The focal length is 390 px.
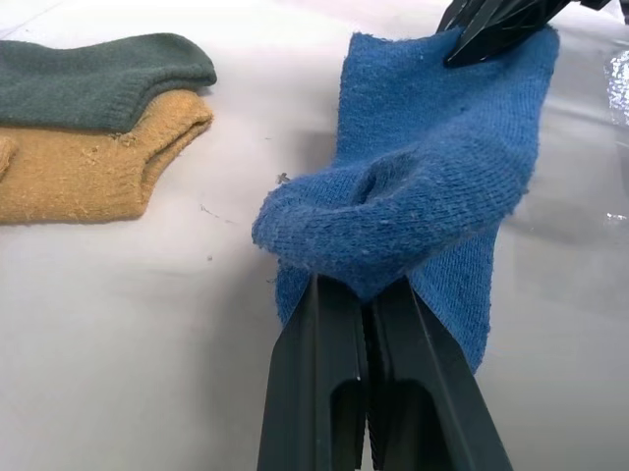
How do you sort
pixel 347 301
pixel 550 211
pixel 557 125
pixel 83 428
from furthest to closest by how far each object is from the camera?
pixel 557 125
pixel 550 211
pixel 83 428
pixel 347 301

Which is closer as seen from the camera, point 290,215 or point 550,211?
point 290,215

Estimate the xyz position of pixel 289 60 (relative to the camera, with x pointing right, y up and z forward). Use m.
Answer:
(-0.015, 0.109, 0.237)

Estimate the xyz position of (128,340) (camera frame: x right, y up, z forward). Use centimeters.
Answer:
(-6.4, -3.6, 13.3)

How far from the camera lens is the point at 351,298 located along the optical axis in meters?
0.068

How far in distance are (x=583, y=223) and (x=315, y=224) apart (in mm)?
157

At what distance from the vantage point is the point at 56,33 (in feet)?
0.803

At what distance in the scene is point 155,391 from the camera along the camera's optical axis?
124mm

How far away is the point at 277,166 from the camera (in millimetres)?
185

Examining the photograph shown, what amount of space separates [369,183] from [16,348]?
5.13 inches

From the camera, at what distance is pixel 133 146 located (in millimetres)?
179

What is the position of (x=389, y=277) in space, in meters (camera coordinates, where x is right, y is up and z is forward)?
(0.013, -0.007, 0.067)

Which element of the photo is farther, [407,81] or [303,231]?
[407,81]

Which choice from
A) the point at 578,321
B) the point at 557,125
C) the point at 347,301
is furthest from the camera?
the point at 557,125

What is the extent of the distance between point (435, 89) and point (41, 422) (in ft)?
0.619

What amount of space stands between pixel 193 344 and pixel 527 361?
116mm

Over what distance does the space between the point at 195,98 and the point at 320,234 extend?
0.166 metres

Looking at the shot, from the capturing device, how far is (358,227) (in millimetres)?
64

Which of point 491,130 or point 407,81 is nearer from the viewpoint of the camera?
point 491,130

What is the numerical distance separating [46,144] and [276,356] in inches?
6.91

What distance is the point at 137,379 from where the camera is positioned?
12.6cm

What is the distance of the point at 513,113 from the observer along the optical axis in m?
0.108

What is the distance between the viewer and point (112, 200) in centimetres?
16.0
